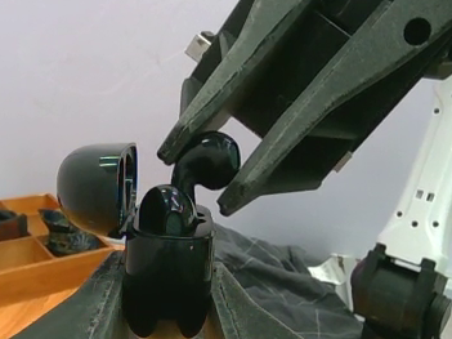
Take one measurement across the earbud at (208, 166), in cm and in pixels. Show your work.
Physical size: about 1.5 cm
Endpoints: (186, 148), (228, 183)
Size in the image = sqrt((228 - 186)^2 + (183 - 148)^2) = 55 px
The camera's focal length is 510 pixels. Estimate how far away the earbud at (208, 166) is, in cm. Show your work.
Distance = focal length * physical size / size in the image = 510 * 1.5 / 55 = 13.9 cm
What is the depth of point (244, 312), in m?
0.099
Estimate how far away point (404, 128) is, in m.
0.767
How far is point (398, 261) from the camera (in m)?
0.490
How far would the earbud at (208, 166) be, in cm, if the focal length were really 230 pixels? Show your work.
Distance = focal length * physical size / size in the image = 230 * 1.5 / 55 = 6.3 cm
